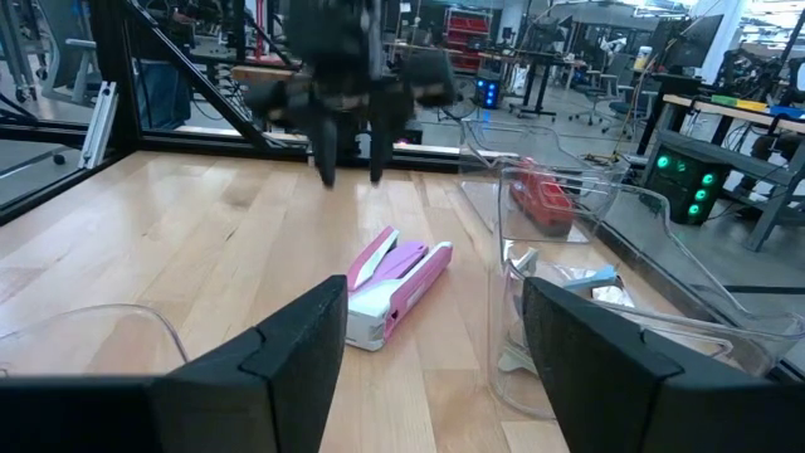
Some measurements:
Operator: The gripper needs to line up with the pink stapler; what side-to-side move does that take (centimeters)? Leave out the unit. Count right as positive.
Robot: -1.8
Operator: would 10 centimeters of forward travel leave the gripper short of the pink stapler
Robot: yes
